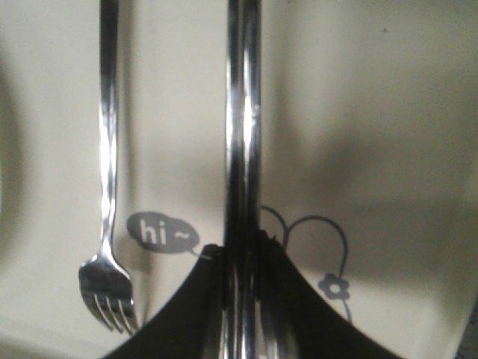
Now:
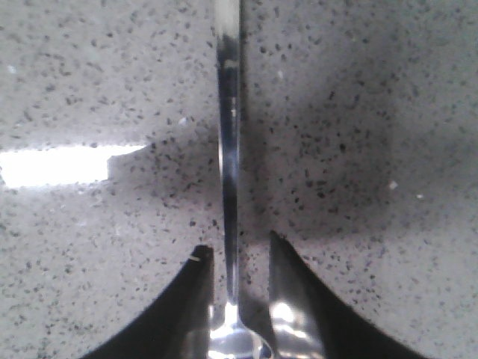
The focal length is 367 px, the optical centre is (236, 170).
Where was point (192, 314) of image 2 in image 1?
on the gripper
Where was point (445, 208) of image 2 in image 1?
out of view
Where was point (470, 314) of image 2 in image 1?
out of view
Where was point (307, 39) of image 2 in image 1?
out of view
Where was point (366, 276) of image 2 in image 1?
out of view
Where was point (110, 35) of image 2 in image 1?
out of view
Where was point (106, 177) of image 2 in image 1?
out of view
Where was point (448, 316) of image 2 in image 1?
out of view
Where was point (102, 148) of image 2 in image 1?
out of view
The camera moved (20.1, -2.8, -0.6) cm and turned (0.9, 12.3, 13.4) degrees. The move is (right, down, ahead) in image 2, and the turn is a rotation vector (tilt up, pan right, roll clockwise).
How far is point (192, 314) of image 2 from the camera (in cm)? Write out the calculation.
In image 1: it moves with the camera, so can't triangulate
Depth by eye ≈ 7.6 cm
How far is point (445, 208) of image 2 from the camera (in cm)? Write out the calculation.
In image 1: out of view, so can't triangulate
Depth by eye ≈ 15.2 cm
